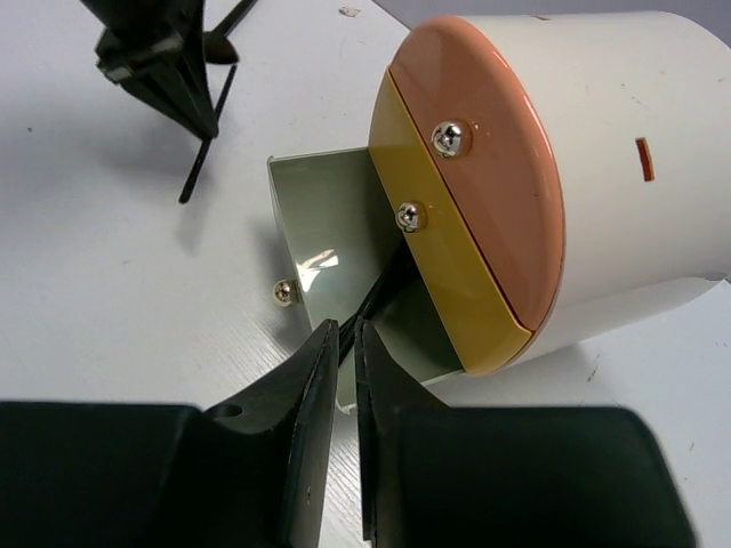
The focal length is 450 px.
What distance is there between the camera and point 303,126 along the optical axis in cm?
52.5

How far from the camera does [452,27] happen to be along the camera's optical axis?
24.9 cm

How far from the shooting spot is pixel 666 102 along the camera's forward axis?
0.770ft

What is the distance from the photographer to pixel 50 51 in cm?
52.2

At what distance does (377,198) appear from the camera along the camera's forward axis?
0.415 m

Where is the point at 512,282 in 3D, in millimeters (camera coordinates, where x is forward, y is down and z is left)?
(243, 1, -80)

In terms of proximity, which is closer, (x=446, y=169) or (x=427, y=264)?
(x=446, y=169)

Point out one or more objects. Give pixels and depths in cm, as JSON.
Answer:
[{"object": "pulled-out green drawer", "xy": [326, 210], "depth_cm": 40.8}]

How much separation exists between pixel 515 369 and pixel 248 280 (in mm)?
265

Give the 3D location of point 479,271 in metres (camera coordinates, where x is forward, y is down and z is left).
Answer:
(0.267, -0.006, -0.068)

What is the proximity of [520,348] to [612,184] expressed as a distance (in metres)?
0.100

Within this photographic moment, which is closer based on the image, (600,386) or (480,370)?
(480,370)

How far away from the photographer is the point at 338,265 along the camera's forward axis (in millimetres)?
420

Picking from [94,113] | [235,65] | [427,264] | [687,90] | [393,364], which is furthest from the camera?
[235,65]

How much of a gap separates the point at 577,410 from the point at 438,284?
286 millimetres

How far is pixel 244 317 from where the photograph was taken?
403 millimetres

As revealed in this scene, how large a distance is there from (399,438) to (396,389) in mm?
49

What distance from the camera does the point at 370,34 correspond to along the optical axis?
0.627 meters
